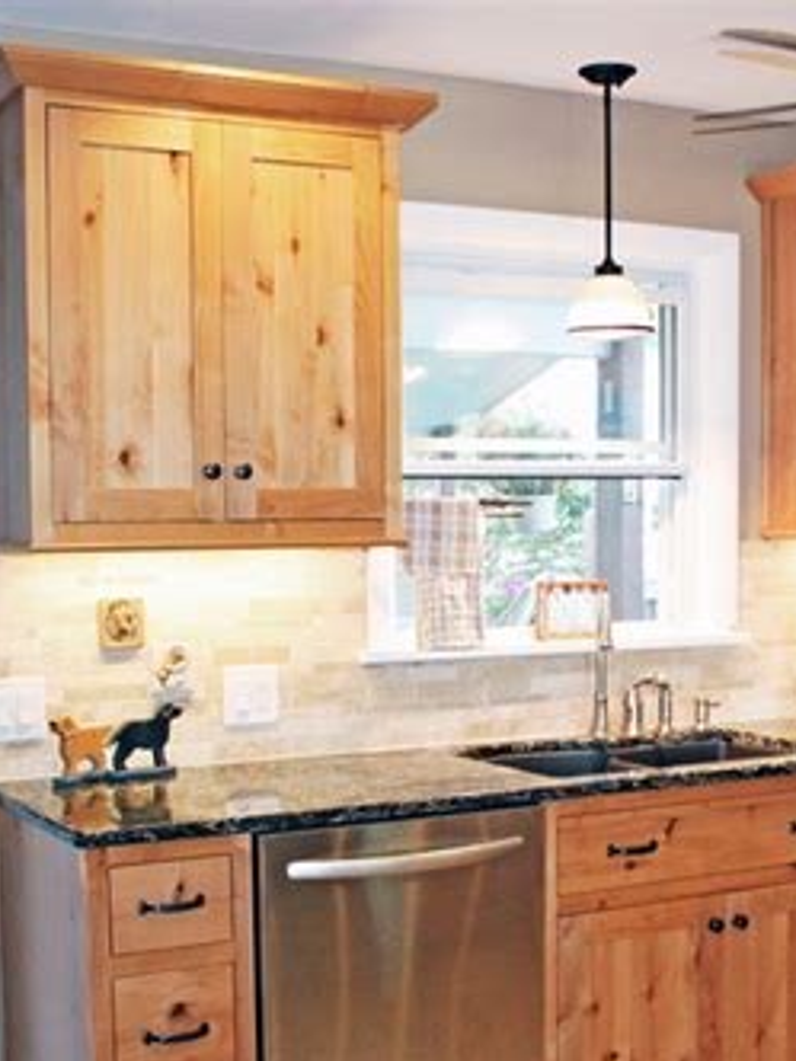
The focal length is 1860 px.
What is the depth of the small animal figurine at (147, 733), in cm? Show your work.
Opposite edges: (112, 769), (182, 709)
Real span ≈ 18.9 cm
Apparent span = √((182 − 112)² + (769 − 709)²) = 92 px
Distance = focal length × real span ÷ apparent span = 1860 × 18.9 ÷ 92 = 382.1 cm
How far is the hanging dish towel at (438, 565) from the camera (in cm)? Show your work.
Opposite edges: (444, 495), (443, 652)
Real span ≈ 36.8 cm
Apparent span = √((444 − 443)² + (652 − 495)²) = 157 px
Distance = focal length × real span ÷ apparent span = 1860 × 36.8 ÷ 157 = 436.0 cm
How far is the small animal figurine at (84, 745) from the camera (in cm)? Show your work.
Opposite edges: (49, 731), (112, 731)
Real span ≈ 12.7 cm
Apparent span = 112 − 49 = 63 px
Distance = focal length × real span ÷ apparent span = 1860 × 12.7 ÷ 63 = 375.0 cm
